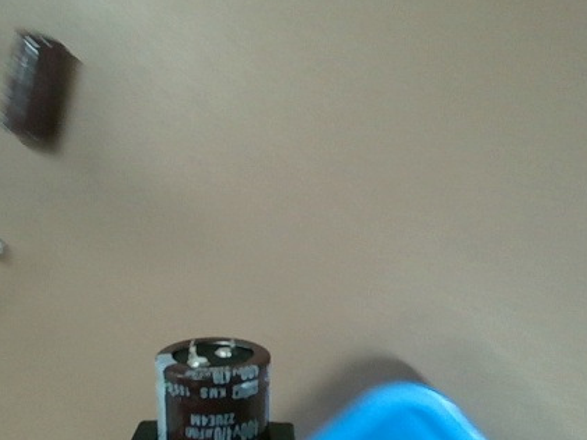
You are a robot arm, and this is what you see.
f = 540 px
Compute the depth of the spot at x=184, y=46 in camera coordinates. Use a full sentence.
The camera is separated from the spot at x=184, y=46 by 13.7 inches.

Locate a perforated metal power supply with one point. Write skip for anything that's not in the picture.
skip

What is the distance between the spot at x=428, y=66 and the spot at x=133, y=219, measured point to point? Use a full sentence.
Going straight from the spot at x=428, y=66 to the spot at x=133, y=219 covers 8.3 inches.

Give a pixel on a capacitor, and its distance along the optical axis in inches. Write skip for anything that's not in the picture.
x=212, y=436, 5.0 inches

